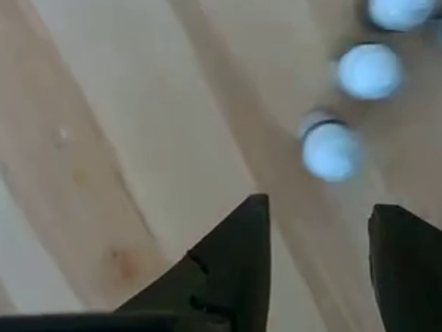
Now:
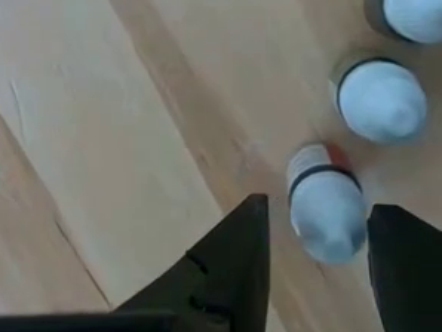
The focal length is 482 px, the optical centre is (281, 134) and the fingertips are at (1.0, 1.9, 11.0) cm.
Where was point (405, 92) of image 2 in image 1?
[387, 67]
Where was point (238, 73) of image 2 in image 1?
[260, 55]
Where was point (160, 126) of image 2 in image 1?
[201, 94]
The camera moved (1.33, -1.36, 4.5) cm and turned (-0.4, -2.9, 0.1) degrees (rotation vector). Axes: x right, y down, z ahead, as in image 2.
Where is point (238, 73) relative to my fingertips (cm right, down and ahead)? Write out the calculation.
Same point in image 1: (260, 55)
Lens distortion: small
Without the rotation = (260, 55) rotated by (0.4, 2.9, -0.1) degrees = (284, 52)
Disparity in x = 284 - 238 = 46 px
Pixels from centre = 284 - 281 = 3 px
Depth = (focal length * move right - pixels from centre * move ahead) / disparity = (482 * 1.33 - 3 * 4.5) / 46 = (641.06 - 13.5) / 46 = 627.56 / 46 = 13.6 cm
Right of the camera = (x - centre x) * depth / focal length = (238 - 281) * 13.6 / 482 = -1.2 cm
Down from the camera = (y - centre y) * depth / focal length = (73 - 134) * 13.6 / 482 = -1.7 cm
From the fingertips = (right, down, depth) - fingertips = (-1.2, -1.7, 13.6) - (1.0, 1.9, 11.0) = (-2.2, -3.6, 2.6) cm
If I closed now, would that point be between the fingertips? no
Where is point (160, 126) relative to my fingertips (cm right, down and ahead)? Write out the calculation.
Same point in image 1: (201, 94)
Lens distortion: small
Without the rotation = (201, 94) rotated by (0.4, 2.9, -0.1) degrees = (226, 91)
Disparity in x = 226 - 160 = 66 px
Pixels from centre = 226 - 281 = -55 px
Depth = (focal length * move right - pixels from centre * move ahead) / disparity = (482 * 1.33 - (-55) * 4.5) / 66 = (641.06 - (-247.5)) / 66 = 888.56 / 66 = 13.5 cm
Right of the camera = (x - centre x) * depth / focal length = (160 - 281) * 13.5 / 482 = -3.4 cm
Down from the camera = (y - centre y) * depth / focal length = (126 - 134) * 13.5 / 482 = -0.2 cm
From the fingertips = (right, down, depth) - fingertips = (-3.4, -0.2, 13.5) - (1.0, 1.9, 11.0) = (-4.4, -2.1, 2.5) cm
If I closed now, would that point be between the fingertips? no
